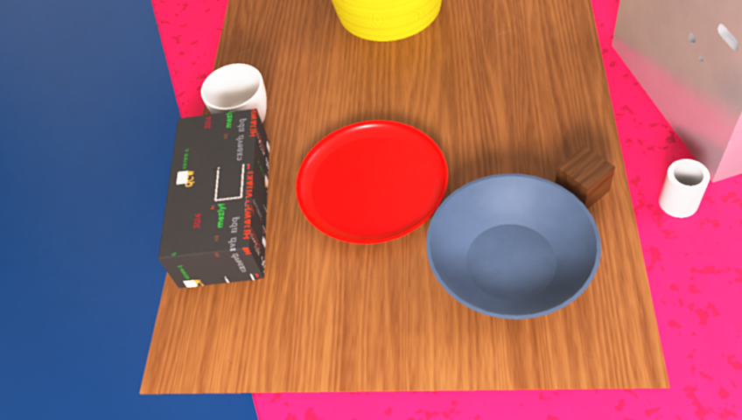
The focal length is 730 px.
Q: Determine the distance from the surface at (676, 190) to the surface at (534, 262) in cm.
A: About 12.7 cm.
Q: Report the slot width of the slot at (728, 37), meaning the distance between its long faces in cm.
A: About 1.0 cm.
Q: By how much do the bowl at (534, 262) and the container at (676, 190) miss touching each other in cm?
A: About 7.1 cm.
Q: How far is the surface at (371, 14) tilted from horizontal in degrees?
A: About 85 degrees.
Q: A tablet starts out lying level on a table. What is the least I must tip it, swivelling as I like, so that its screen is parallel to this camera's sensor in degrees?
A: About 36 degrees.
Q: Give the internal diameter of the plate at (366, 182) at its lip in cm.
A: About 13.5 cm.
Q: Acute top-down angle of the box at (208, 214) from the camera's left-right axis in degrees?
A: About 87 degrees.
